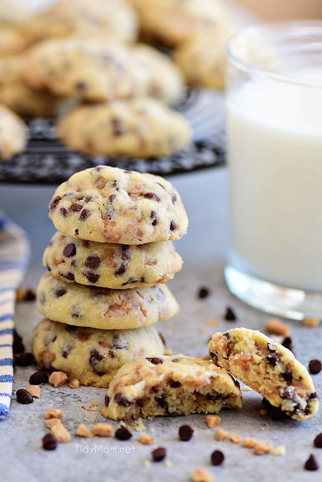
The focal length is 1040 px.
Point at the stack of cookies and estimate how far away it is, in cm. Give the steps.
Position in the image: (107, 272)
Endpoints: (81, 384), (132, 171)
Span in pixels = √((132 − 81)² + (384 − 171)²) = 219 px
True span ≈ 8.4 cm
Distance from the camera = focal length × true span ÷ span in pixels = 1040 × 8.4 ÷ 219 = 39.9 cm
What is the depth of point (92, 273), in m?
0.392
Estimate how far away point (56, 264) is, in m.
0.401
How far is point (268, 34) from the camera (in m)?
0.502
